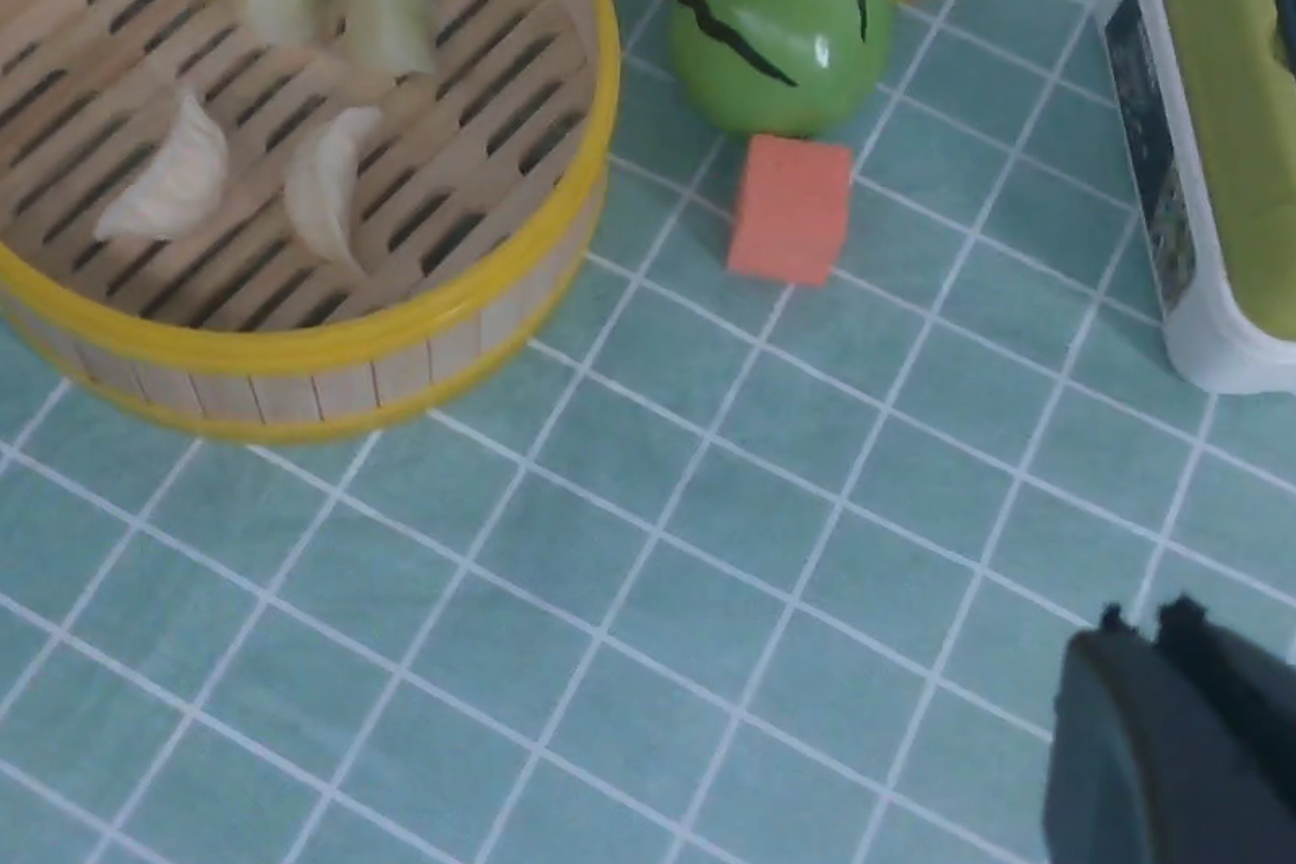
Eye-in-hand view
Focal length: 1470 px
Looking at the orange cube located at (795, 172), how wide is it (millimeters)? 37
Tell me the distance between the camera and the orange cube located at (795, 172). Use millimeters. 496
